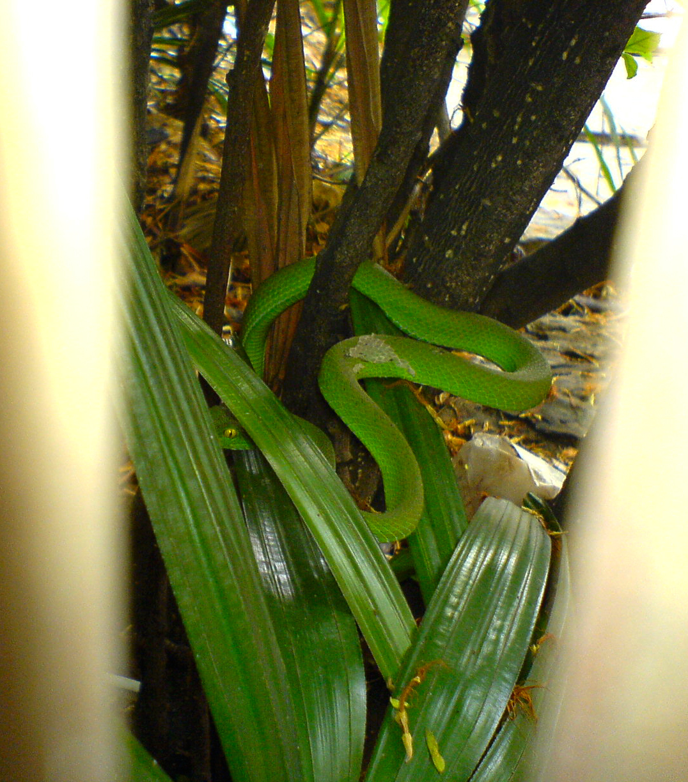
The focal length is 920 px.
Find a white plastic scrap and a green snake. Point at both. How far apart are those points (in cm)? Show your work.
White plastic scrap: pixel (503, 471), depth ≈ 64.3 cm
Green snake: pixel (407, 366), depth ≈ 57.2 cm
Difference across the image ≈ 10.1 cm
Depth difference = 64.3 − 57.2 = 7.1 cm
Distance = √(difference across the image² + depth difference²) = √(10.1² + 7.1²) = 12.3 cm
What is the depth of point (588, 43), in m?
0.489
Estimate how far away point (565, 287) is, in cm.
60.1
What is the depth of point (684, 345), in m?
0.462
